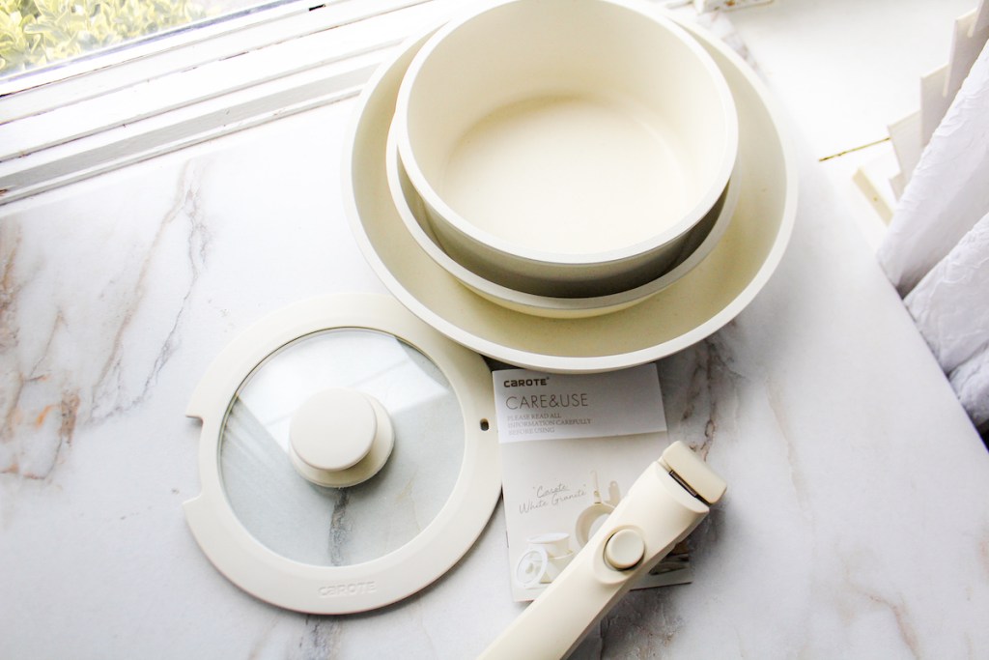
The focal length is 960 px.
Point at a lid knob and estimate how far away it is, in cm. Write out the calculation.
Position in the image: (340, 438)
Opposite edges: (289, 452), (390, 422)
Size in pixels = √((390 − 289)² + (452 − 422)²) = 105 px
Physical size ≈ 6.4 cm
Depth = focal length × physical size / size in pixels = 960 × 6.4 / 105 = 58.5 cm
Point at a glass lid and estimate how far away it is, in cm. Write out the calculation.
Position in the image: (343, 454)
Opposite edges: (242, 588), (436, 332)
Size in pixels = √((436 − 242)² + (588 − 332)²) = 321 px
Physical size ≈ 19.9 cm
Depth = focal length × physical size / size in pixels = 960 × 19.9 / 321 = 59.5 cm
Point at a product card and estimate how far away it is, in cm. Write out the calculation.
Position in the image: (574, 465)
Opposite edges: (530, 600), (591, 374)
Size in pixels = √((591 − 530)² + (600 − 374)²) = 234 px
Physical size ≈ 14.7 cm
Depth = focal length × physical size / size in pixels = 960 × 14.7 / 234 = 60.3 cm
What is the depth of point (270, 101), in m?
0.706
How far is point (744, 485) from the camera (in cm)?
60.2
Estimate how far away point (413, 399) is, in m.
0.620
